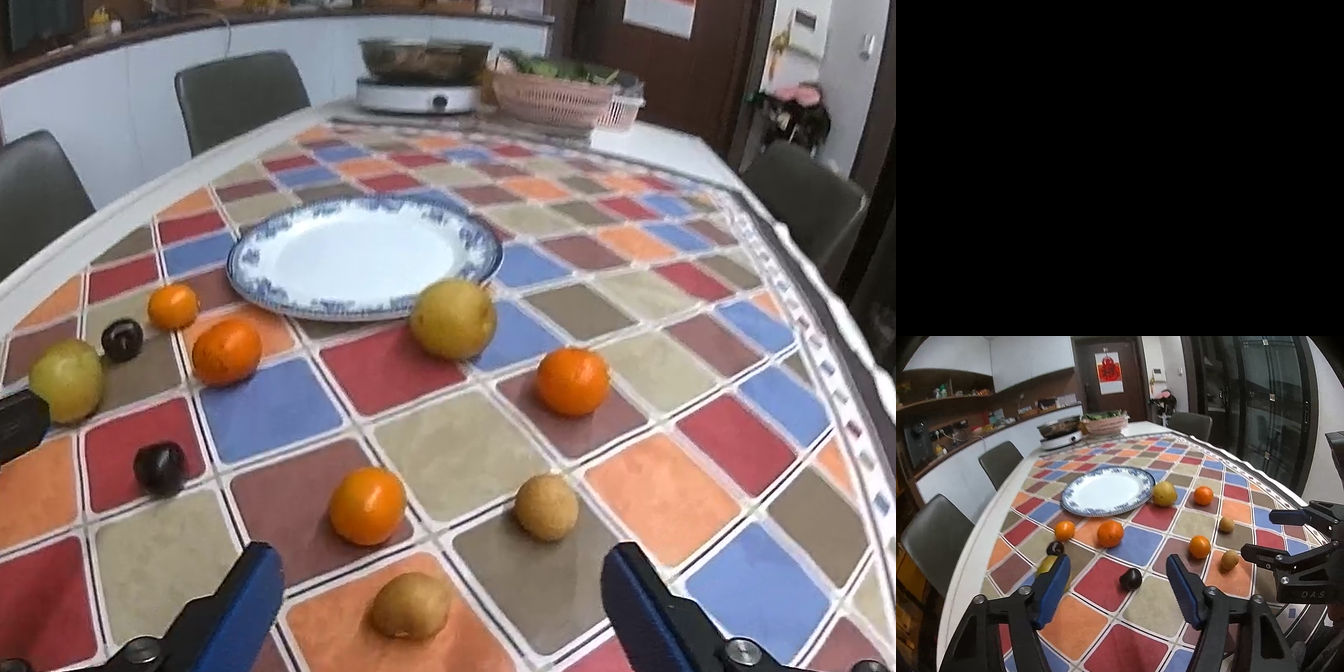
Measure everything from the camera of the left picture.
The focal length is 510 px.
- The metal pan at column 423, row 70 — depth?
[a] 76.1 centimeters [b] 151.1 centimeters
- [a]
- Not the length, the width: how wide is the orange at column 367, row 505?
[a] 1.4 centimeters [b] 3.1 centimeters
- [b]
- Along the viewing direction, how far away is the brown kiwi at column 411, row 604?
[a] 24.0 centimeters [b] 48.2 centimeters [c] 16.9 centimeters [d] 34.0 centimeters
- [c]
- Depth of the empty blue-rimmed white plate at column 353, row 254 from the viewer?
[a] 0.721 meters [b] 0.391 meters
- [b]
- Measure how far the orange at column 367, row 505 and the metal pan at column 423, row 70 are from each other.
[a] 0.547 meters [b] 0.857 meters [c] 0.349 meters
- [b]
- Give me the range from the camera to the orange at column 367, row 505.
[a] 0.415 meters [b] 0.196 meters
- [b]
